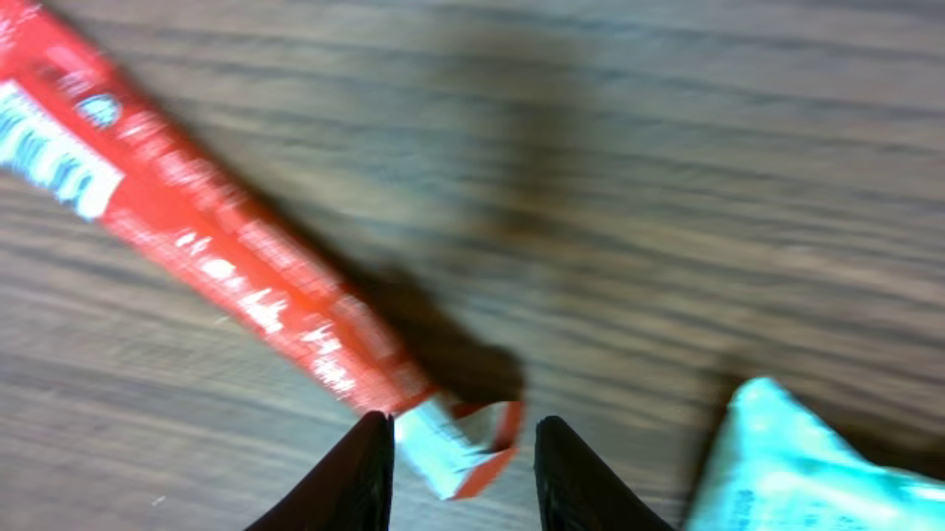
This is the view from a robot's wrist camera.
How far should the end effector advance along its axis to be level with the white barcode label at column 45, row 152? About 3.1 cm.
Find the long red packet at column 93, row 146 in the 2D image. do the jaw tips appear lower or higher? Lower.
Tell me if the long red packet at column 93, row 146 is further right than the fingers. Nope.
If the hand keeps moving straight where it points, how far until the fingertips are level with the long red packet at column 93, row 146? About 3.0 cm.
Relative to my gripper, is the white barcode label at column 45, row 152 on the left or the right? Left.
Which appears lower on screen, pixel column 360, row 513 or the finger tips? Pixel column 360, row 513.
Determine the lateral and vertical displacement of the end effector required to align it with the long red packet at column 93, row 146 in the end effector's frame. Left by 8.0 cm, up by 5.2 cm.
